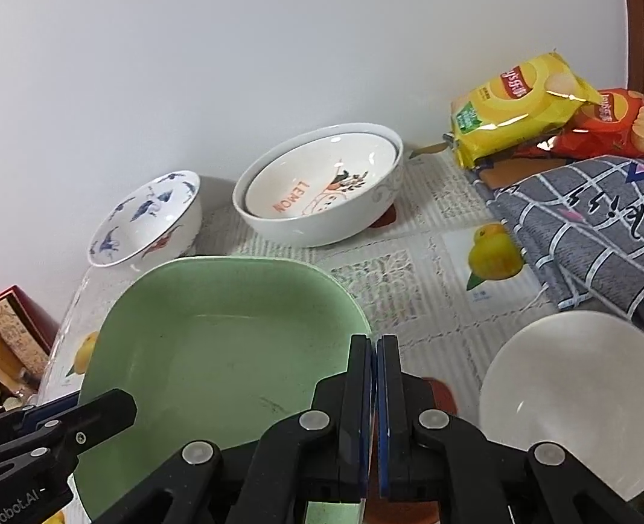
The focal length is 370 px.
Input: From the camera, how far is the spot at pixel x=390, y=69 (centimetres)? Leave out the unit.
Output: 43.1
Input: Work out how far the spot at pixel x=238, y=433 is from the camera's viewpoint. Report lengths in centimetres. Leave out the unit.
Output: 15.3
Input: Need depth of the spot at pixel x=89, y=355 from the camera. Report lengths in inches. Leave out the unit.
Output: 15.9
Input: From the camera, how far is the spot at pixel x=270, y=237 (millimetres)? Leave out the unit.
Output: 378
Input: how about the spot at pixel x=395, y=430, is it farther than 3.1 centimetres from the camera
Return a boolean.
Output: true
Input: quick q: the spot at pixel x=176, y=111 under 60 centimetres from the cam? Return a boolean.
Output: true
